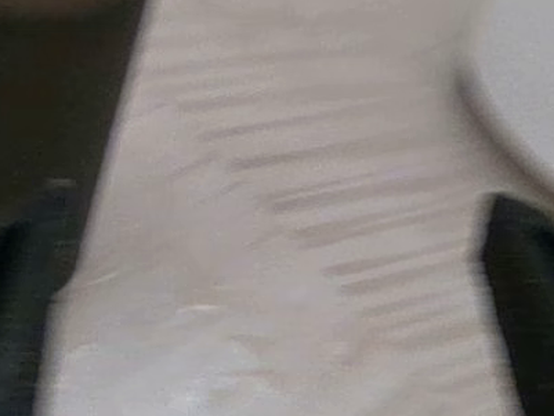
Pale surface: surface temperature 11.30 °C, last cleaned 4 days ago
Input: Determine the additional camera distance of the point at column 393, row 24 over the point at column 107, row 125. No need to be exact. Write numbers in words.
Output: Twenty-three centimetres.
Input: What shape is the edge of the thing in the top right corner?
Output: Its visible edge is curved, as if it were part of a round object.
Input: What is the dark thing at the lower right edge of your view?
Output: One of your gripper fingers
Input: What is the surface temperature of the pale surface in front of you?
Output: The pale surface is at 11.30 °C.
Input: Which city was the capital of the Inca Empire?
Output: Cusco
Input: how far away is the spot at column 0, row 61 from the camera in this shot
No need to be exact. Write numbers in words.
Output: Twenty-one centimetres.
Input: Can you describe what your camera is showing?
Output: It's a blurry close-up of a pale surface with faint slanted streaks, with dark gripper fingers at the left and right and part of a whitish object with a curved edge at the top right.
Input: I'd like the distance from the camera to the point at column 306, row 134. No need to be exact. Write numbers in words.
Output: Thirty-nine centimetres.
